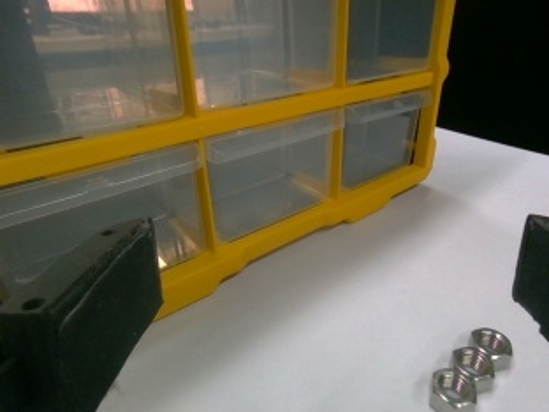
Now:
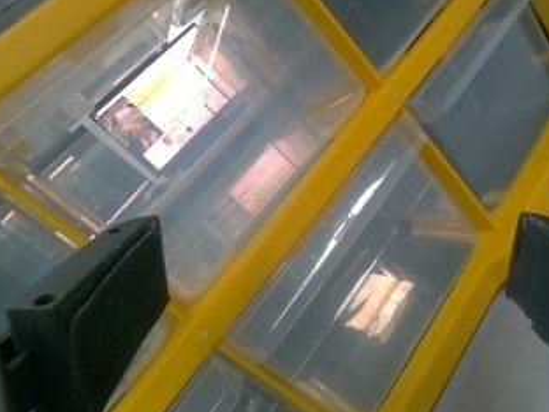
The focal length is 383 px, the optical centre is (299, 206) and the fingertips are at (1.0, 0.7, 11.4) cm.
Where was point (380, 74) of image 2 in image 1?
[345, 83]
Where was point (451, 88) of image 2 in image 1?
[367, 115]
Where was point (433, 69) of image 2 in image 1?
[367, 101]
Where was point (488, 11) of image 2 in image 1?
[402, 97]
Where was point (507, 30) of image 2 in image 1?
[403, 112]
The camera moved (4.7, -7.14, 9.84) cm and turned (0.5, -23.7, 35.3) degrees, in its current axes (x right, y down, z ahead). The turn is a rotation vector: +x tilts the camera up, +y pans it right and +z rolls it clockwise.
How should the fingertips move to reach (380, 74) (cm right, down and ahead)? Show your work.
In image 1: (345, 83)
Lens distortion: small
With the camera's turn undone = (345, 83) rotated by (-0.5, 23.7, -35.3) degrees = (420, 20)
Parallax in y = 20 - 74 = -54 px
Pixels from centre = 20 - 206 = -186 px
Depth = (focal length * move down - pixels from centre * move ahead) / parallax = (383 * (-7.14) - (-186) * 9.84) / (-54) = (-2734.62 - (-1830.24)) / (-54) = -904.38 / (-54) = 16.7 cm
Right of the camera = (x - centre x) * depth / focal length = (380 - 299) * 16.7 / 383 = 3.5 cm
Down from the camera = (y - centre y) * depth / focal length = (74 - 206) * 16.7 / 383 = -5.8 cm
Offset = (right, down, depth) - fingertips = (3.5, -5.8, 16.7) - (1.0, 0.7, 11.4) = (2.5, -6.5, 5.3) cm
Between the fingers? no
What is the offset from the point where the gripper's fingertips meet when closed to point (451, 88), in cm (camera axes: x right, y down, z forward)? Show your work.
In image 1: (367, 115)
Lens distortion: small
With the camera's turn undone = (367, 115) rotated by (-0.5, 23.7, -35.3) degrees = (463, 29)
Parallax in y = 29 - 88 = -59 px
Pixels from centre = 29 - 206 = -177 px
Depth = (focal length * move down - pixels from centre * move ahead) / parallax = (383 * (-7.14) - (-177) * 9.84) / (-59) = (-2734.62 - (-1741.68)) / (-59) = -992.94 / (-59) = 16.8 cm
Right of the camera = (x - centre x) * depth / focal length = (451 - 299) * 16.8 / 383 = 6.7 cm
Down from the camera = (y - centre y) * depth / focal length = (88 - 206) * 16.8 / 383 = -5.2 cm
Offset = (right, down, depth) - fingertips = (6.7, -5.2, 16.8) - (1.0, 0.7, 11.4) = (5.7, -5.9, 5.4) cm
Between the fingers? no
